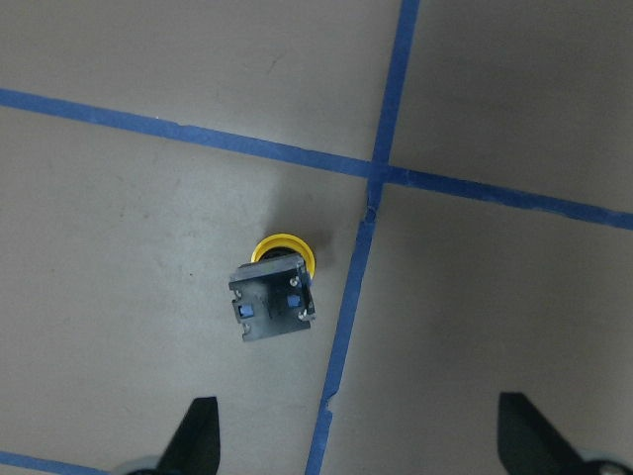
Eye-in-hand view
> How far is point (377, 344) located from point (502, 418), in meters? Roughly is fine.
0.16m.
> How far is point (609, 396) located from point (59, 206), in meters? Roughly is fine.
0.37m.
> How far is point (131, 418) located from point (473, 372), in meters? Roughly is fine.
0.23m.
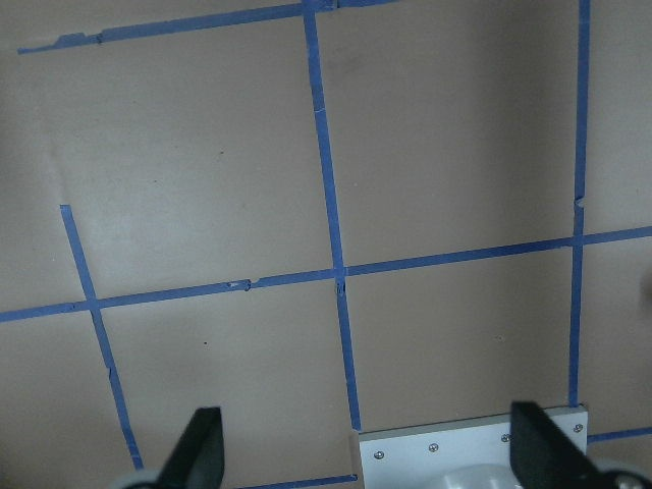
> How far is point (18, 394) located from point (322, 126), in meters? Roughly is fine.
0.42m.
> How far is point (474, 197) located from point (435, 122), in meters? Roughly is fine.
0.08m.
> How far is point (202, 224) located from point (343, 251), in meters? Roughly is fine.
0.14m.
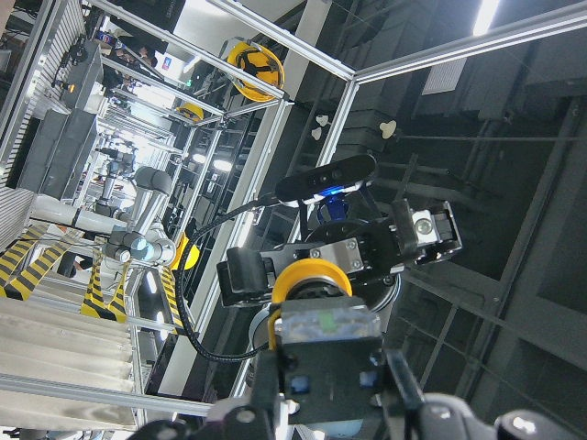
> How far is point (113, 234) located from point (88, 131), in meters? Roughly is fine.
0.71m.
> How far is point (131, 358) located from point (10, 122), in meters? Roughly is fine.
1.83m.
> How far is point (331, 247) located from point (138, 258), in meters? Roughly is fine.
2.23m.
